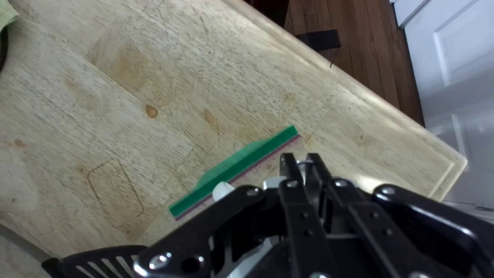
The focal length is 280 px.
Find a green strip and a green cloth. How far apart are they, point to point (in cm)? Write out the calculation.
Green strip: pixel (244, 158), depth ≈ 31.5 cm
Green cloth: pixel (9, 14), depth ≈ 33.0 cm
Offset across the image ≈ 32.1 cm
Depth offset = 33.0 - 31.5 = 1.5 cm
Distance = √(offset across the image² + depth offset²) = √(32.1² + 1.5²) = 32.1 cm
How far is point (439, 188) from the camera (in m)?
0.308
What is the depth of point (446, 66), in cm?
107.4
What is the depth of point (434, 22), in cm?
111.2
